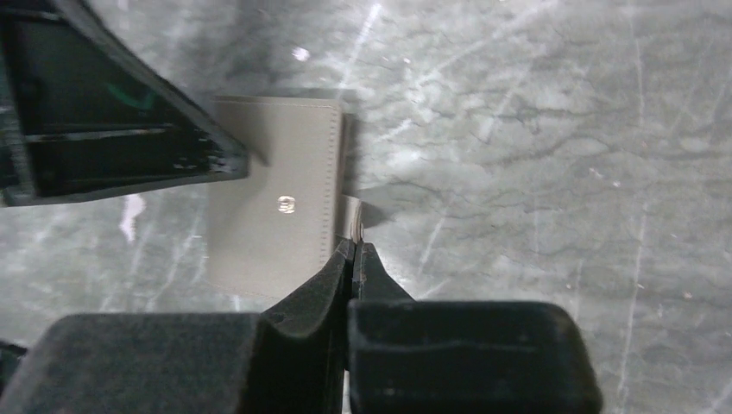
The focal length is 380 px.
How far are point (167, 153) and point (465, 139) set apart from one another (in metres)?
0.132

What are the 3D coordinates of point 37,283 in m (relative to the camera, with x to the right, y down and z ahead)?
(-0.249, 0.058, 0.275)

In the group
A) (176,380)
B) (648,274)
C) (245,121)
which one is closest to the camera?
(176,380)

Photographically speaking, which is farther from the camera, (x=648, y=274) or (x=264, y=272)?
(x=264, y=272)

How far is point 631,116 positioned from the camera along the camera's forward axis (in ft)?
0.510

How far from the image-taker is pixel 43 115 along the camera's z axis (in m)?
0.131

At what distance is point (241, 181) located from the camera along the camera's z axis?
0.195 m

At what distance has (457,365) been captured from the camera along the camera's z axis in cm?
3.1

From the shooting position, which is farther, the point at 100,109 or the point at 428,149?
the point at 428,149

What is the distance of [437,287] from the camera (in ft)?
0.623

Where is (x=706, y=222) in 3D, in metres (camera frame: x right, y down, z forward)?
(0.138, 0.007, 0.153)

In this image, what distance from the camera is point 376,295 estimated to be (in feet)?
0.297

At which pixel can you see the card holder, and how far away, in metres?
(277,172), 0.188 metres

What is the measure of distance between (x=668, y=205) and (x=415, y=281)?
0.116 meters

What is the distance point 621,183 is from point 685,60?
0.053 metres

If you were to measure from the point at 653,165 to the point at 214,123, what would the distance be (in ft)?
0.620

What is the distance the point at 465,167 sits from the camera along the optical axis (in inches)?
6.98

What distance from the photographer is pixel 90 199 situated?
140 mm
